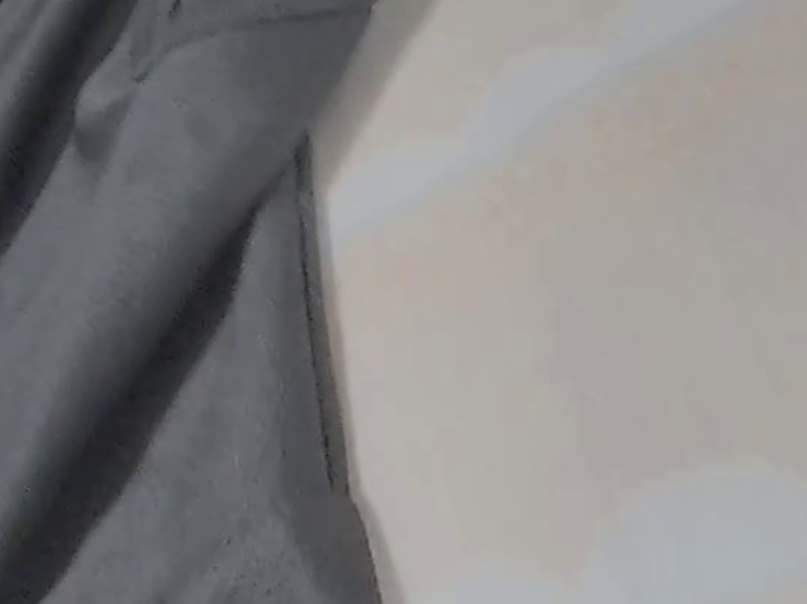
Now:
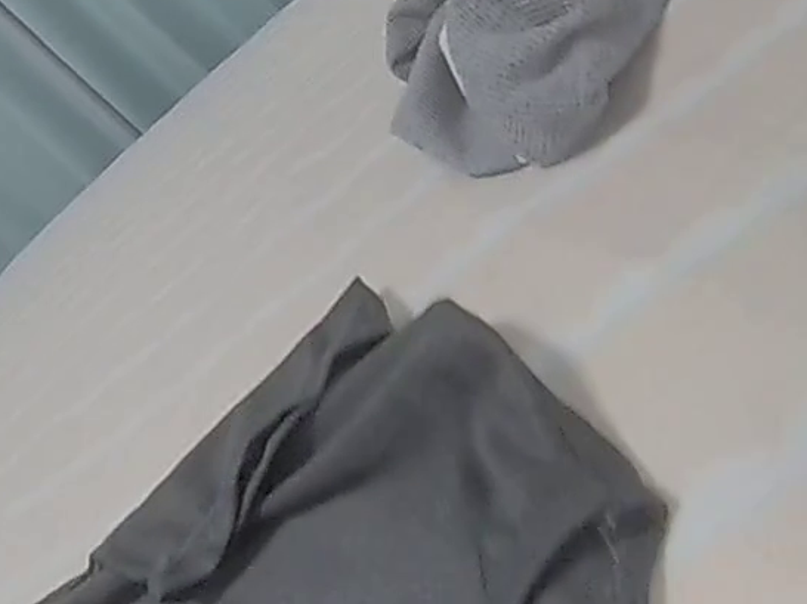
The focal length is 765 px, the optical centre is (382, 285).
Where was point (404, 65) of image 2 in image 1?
out of view
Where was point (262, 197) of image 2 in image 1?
out of view
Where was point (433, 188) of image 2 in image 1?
out of view
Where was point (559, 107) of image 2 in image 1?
out of view
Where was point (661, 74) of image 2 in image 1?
out of view
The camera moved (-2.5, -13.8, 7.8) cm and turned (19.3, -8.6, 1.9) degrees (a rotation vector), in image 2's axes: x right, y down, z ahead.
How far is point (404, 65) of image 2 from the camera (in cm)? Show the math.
In image 1: out of view, so can't triangulate
Depth ≈ 46.0 cm
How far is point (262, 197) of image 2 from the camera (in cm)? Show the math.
In image 1: out of view, so can't triangulate
Depth ≈ 54.4 cm
